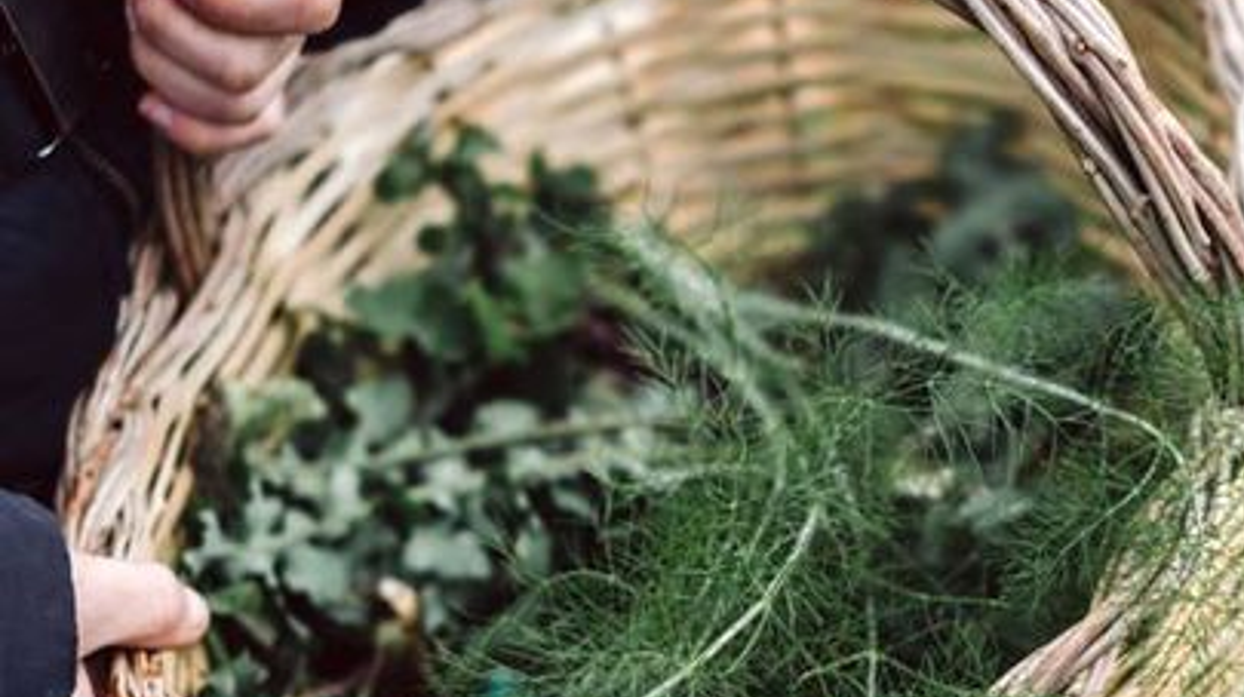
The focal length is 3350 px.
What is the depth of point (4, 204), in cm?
98.6
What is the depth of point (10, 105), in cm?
98.1
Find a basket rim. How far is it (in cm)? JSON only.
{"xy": [1101, 621], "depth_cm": 87.9}
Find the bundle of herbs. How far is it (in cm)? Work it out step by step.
Pixel: (680, 511)
Opposite edges: (219, 649), (1205, 363)
Apparent size = √((1205 - 219)² + (649 - 363)²) = 1027 px
Real size ≈ 30.6 cm
Distance from the camera = focal length × real size / apparent size = 3350 × 30.6 / 1027 = 99.8 cm
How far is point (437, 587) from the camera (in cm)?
106.9
